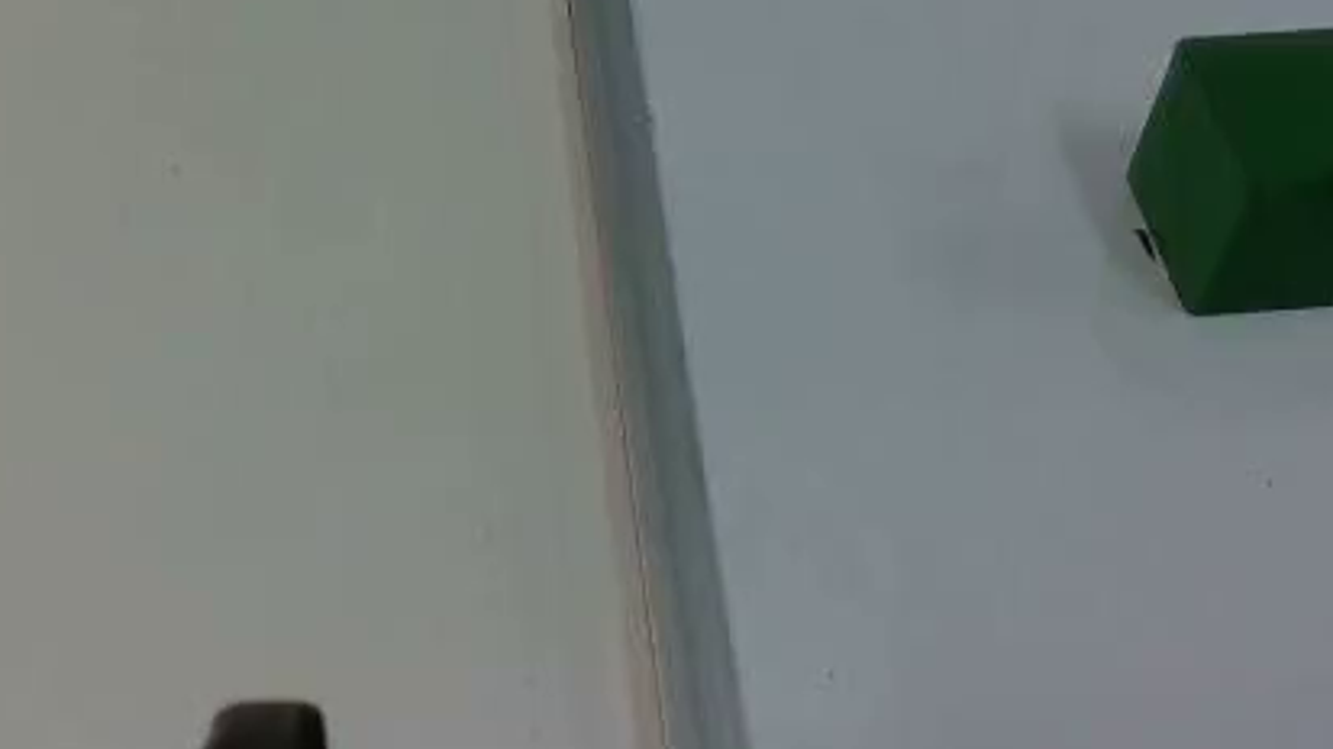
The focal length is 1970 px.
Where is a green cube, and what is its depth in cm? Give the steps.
Pixel: (1276, 169)
Edges: (1263, 33), (1263, 311)
Span in the image = 311 - 33 = 278 px
Actual span ≈ 6.7 cm
Distance = focal length * actual span / span in the image = 1970 * 6.7 / 278 = 47.5 cm
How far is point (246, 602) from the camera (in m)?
0.441
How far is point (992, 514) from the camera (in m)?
0.455
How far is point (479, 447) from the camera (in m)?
0.469
